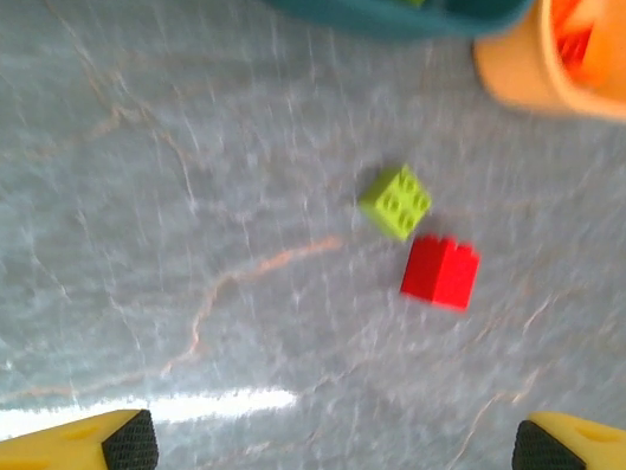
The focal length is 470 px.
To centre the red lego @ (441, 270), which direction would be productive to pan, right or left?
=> Right.
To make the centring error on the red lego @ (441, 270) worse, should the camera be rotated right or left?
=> Left.
